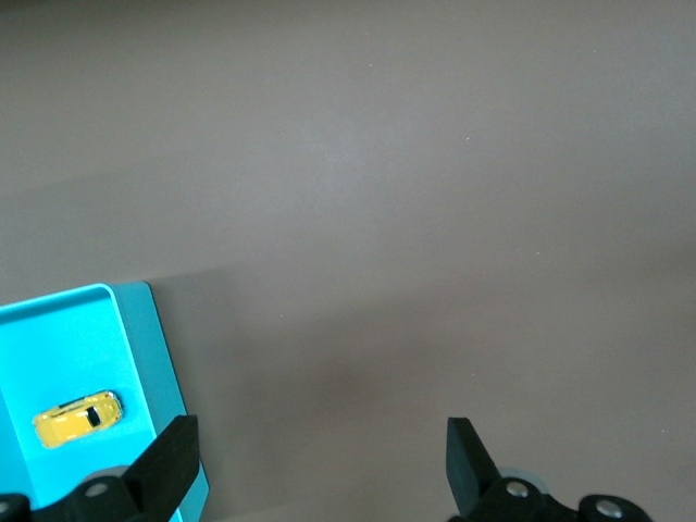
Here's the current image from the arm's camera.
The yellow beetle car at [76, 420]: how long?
Approximately 104 millimeters.
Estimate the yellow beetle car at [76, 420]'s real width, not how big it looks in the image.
47 millimeters wide.
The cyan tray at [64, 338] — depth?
542 millimeters from the camera.
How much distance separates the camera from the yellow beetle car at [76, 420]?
Estimated at 518 millimeters.
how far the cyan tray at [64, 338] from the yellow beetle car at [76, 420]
About 105 millimeters apart.
